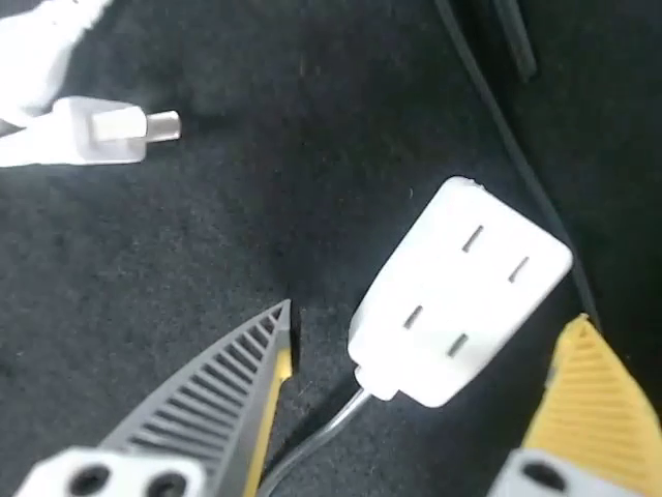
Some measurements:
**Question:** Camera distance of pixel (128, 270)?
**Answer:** 5.3 in

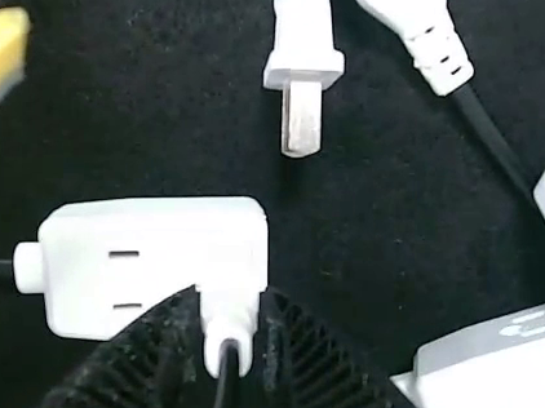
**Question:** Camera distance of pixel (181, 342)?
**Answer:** 4.4 in

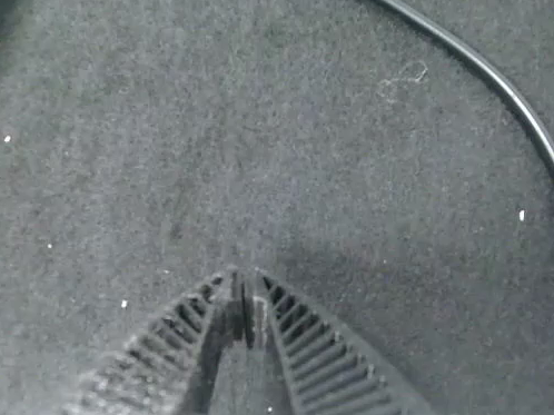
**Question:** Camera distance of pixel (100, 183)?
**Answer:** 5.5 in

